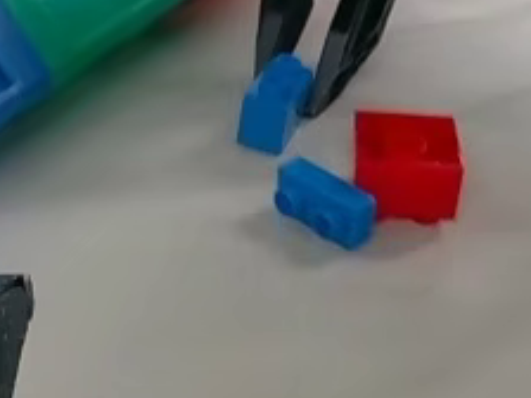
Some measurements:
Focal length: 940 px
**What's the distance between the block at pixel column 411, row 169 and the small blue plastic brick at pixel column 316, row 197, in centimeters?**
I get 2.8 centimeters.

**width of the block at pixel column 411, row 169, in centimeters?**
Close to 3.0 centimeters.

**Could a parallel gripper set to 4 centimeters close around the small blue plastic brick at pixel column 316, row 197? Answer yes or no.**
yes

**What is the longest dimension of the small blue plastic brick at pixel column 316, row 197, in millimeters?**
It comes to about 32 millimeters.

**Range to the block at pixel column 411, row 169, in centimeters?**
26.4 centimeters.

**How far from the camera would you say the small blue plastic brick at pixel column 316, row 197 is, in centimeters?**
Maybe 26.6 centimeters.

